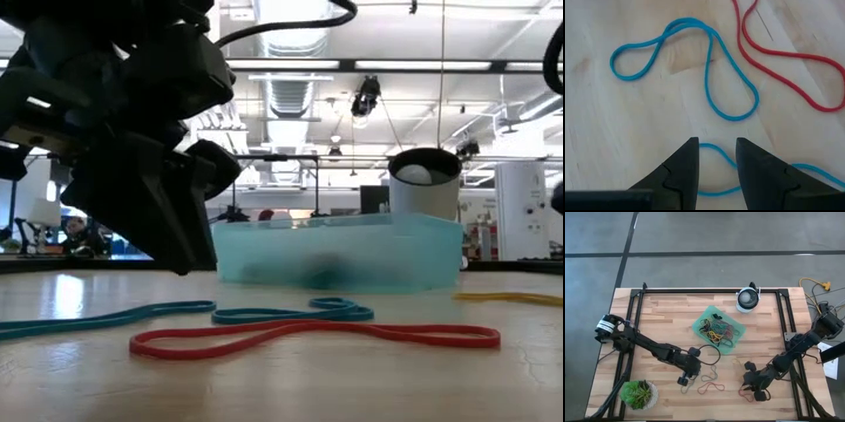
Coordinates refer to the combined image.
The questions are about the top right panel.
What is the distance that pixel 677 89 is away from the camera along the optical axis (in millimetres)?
142

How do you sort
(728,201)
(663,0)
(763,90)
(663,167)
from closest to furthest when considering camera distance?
1. (663,167)
2. (728,201)
3. (763,90)
4. (663,0)

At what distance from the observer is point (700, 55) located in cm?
15.1

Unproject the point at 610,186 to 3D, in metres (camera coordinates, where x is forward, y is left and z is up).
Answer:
(0.123, 0.055, -0.048)

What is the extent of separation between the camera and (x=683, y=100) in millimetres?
140

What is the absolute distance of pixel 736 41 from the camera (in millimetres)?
155

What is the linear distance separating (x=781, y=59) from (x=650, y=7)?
0.104 meters

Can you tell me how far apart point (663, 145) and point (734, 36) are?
0.091 m

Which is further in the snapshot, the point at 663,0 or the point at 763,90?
the point at 663,0

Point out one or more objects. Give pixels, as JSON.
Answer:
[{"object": "red band", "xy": [796, 61]}, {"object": "blue rubber band", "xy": [708, 67]}]

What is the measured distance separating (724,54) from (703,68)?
1.9 centimetres

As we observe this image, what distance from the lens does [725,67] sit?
0.148 metres

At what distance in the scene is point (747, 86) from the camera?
0.144 metres

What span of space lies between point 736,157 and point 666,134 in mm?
50

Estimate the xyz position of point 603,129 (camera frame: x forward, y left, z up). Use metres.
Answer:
(0.133, 0.064, -0.015)

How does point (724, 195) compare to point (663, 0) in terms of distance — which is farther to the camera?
point (663, 0)

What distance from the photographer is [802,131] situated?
0.135m

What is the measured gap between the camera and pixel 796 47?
0.504ft
